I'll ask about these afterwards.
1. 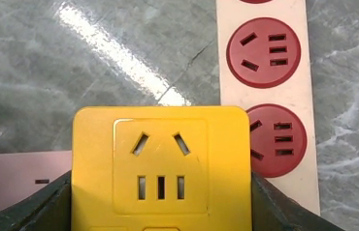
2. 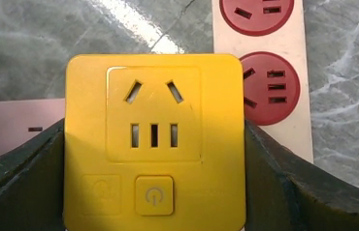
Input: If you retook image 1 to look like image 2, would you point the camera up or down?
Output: Down
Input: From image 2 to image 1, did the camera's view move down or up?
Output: Up
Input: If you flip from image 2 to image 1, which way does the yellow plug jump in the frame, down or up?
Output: Down
